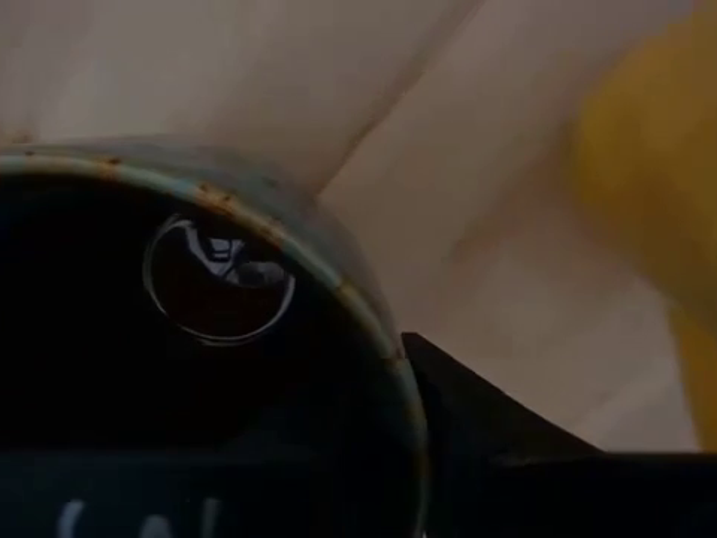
Tell me the distance from the viewpoint to the spot at (x=287, y=76). In millimeters, please.
Answer: 161 millimeters
Relative to the camera, is the dark mug located at (x=154, y=344) nearer than the spot at (x=402, y=277)?
Answer: Yes
For this image, determine the depth of the spot at (x=571, y=90). In millimeters, please.
Answer: 162 millimeters
Can you tell if the spot at (x=623, y=263) is more than 400 millimeters away from the camera?
Answer: No
